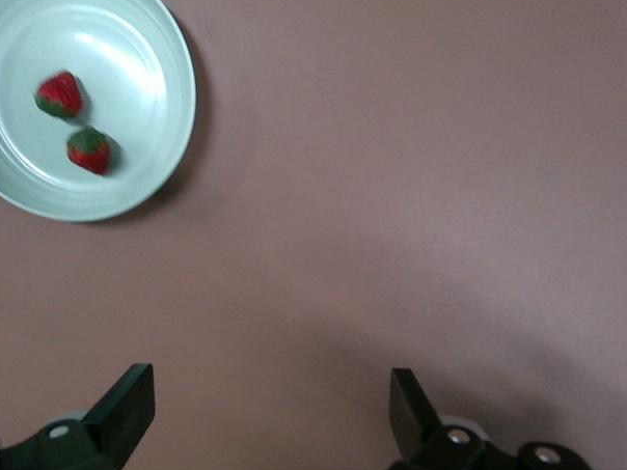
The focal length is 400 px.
the pale green plate at [119, 48] offset from the fingertips along pointing direction: 0.172 m
Wrist image vertical direction from the tool axis for the pale green plate at [119, 48]: Up
L/R of the pale green plate at [119, 48] w.r.t. gripper: Left
